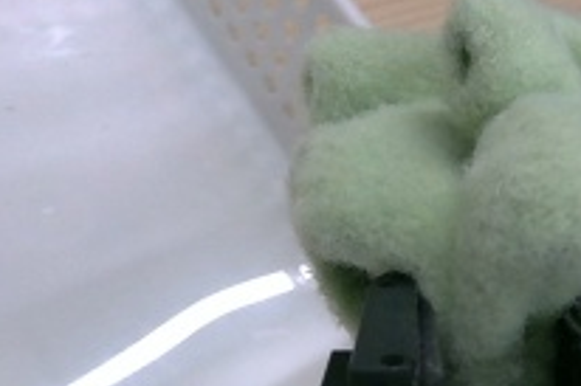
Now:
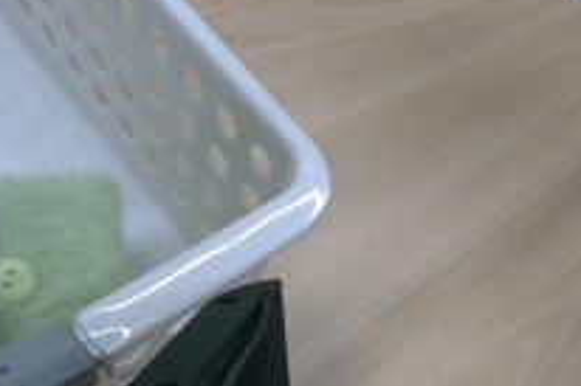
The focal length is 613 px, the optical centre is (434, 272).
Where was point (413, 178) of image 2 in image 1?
hidden
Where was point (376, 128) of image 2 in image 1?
hidden
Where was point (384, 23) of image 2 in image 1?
hidden
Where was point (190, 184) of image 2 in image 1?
hidden
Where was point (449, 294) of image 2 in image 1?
out of view
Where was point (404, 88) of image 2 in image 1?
hidden
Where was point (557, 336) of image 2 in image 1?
out of view
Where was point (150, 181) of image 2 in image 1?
hidden
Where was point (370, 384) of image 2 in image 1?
out of view
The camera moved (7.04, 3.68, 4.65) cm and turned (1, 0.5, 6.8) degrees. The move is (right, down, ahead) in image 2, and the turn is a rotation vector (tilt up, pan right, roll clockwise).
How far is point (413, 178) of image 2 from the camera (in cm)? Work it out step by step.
In image 1: hidden, so can't triangulate
Estimated depth ≈ 26.8 cm
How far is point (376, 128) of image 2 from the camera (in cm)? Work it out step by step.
In image 1: hidden, so can't triangulate
Estimated depth ≈ 27.6 cm
